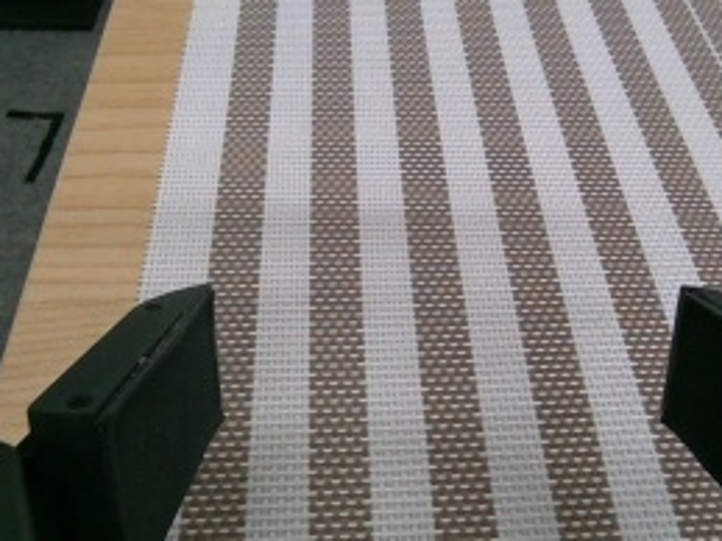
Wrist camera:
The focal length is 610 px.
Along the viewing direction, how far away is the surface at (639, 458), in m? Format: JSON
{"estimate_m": 0.113}
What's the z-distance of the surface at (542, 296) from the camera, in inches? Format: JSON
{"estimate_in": 5.2}
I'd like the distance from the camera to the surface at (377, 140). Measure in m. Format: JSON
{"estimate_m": 0.159}
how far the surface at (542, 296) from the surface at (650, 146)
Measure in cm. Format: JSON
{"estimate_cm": 6.1}
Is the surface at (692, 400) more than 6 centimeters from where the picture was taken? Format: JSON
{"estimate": true}
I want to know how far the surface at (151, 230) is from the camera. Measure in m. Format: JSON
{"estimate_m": 0.142}
